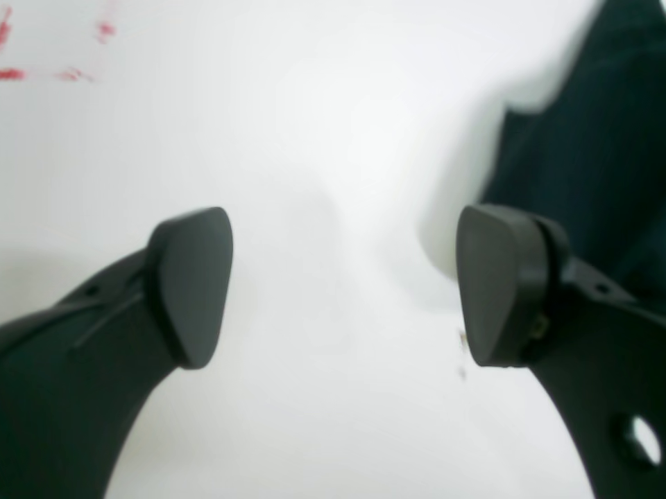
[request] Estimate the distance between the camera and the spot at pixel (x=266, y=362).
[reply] The depth is 19.2 cm.
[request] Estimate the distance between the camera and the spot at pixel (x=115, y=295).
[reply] The depth is 7.3 cm.
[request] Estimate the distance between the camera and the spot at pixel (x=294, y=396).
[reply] The depth is 18.7 cm.
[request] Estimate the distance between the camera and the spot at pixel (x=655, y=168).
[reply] The depth is 15.5 cm.
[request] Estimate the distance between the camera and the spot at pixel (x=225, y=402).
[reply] The depth is 19.0 cm.
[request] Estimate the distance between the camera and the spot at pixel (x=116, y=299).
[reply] The depth is 7.3 cm.
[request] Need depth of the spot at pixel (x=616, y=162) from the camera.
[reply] That's 16.0 cm.
